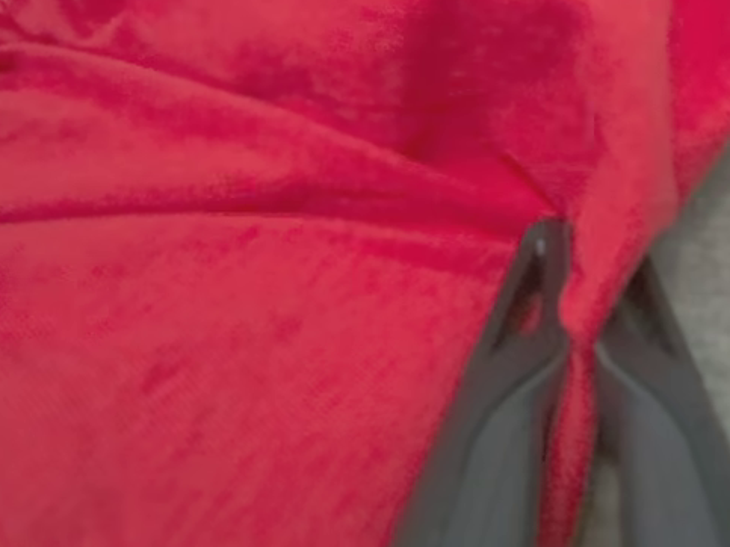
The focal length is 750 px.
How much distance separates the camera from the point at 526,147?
0.102 metres

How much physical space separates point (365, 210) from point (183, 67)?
1.66 inches

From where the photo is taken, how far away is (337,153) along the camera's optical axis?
11.5 cm

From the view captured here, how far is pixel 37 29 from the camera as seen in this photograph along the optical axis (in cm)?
14.4

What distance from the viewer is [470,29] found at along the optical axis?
0.339 feet

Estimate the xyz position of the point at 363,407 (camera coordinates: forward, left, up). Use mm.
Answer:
(96, 0, -16)

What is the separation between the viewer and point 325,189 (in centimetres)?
11.5

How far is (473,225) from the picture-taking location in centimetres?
10.4

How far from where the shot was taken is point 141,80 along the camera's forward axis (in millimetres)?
132

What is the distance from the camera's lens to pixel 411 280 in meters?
0.104

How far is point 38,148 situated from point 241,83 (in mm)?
35

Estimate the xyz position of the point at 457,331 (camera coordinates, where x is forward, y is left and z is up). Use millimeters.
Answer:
(96, -11, -7)

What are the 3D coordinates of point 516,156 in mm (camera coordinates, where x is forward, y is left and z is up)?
(103, -21, 17)

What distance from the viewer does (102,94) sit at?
5.34 inches
